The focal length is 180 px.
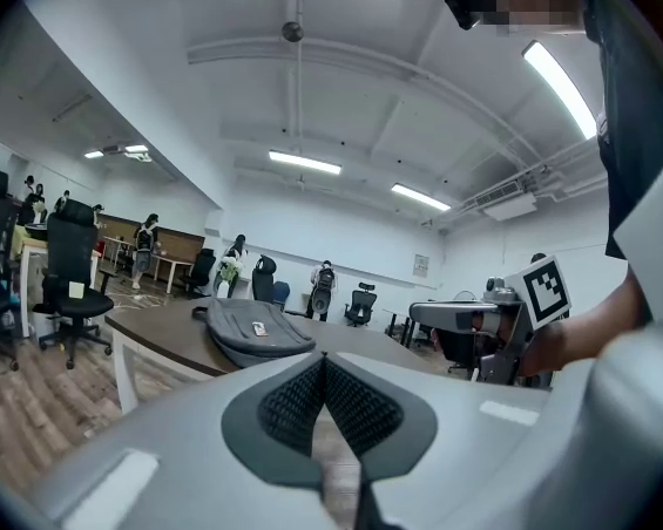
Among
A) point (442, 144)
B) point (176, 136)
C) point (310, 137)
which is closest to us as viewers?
point (176, 136)

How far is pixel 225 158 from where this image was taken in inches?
110.55

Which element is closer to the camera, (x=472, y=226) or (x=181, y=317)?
(x=181, y=317)

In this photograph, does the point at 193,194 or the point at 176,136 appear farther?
the point at 193,194

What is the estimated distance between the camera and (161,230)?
308.4 centimetres

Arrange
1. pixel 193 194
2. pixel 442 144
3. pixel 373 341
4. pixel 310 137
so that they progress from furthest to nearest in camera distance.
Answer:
1. pixel 193 194
2. pixel 310 137
3. pixel 442 144
4. pixel 373 341

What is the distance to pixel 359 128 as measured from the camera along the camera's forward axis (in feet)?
7.416

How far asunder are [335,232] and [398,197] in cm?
158.5

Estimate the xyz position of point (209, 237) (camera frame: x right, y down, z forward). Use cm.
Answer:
(-262.7, -60.6, 332.7)

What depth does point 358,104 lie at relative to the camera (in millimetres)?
1867

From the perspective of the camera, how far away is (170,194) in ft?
10.100

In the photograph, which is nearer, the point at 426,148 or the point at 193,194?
the point at 426,148

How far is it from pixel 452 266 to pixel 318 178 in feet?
11.749

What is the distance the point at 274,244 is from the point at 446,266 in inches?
158.99

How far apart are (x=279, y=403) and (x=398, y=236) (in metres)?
4.261

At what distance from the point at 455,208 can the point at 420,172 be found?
108.4 cm

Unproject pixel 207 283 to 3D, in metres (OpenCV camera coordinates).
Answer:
(-2.482, 0.362, 3.072)

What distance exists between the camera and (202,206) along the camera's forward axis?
3235mm

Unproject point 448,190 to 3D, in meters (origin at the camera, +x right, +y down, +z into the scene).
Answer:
(2.304, -1.456, 3.000)

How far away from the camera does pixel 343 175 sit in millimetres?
3299

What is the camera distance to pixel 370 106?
1851mm

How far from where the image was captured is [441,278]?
3.985m

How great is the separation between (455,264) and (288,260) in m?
3.764
